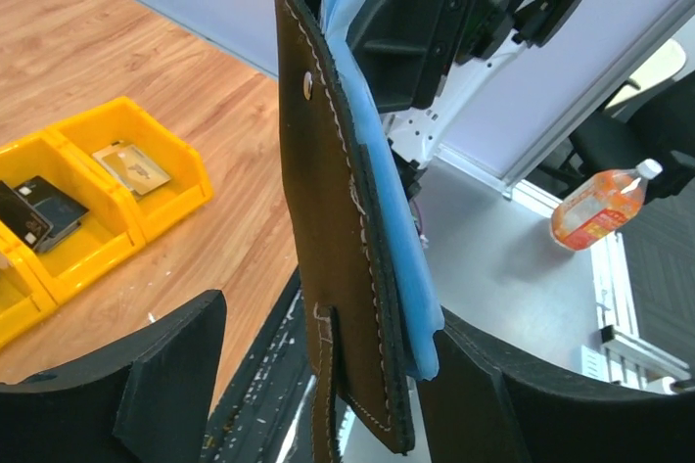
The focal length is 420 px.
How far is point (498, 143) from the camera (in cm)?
85.8
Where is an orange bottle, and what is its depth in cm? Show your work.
Pixel: (602, 205)
Opposite edges: (591, 178), (623, 224)
Apparent size = √((623 − 591)² + (224 − 178)²) = 56 px
True size ≈ 9.8 cm
Distance from the camera = focal length × true size ÷ apparent size = 420 × 9.8 ÷ 56 = 73.5 cm
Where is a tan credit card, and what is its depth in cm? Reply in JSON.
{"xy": [121, 157], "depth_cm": 60.1}
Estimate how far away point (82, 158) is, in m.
0.50
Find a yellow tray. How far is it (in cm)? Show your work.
Pixel: (115, 121)
Opposite edges: (92, 110), (188, 213)
Apparent size = √((188 − 92)² + (213 − 110)²) = 141 px
True size ≈ 18.3 cm
Distance from the camera = focal length × true size ÷ apparent size = 420 × 18.3 ÷ 141 = 54.5 cm
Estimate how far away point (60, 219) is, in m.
0.51
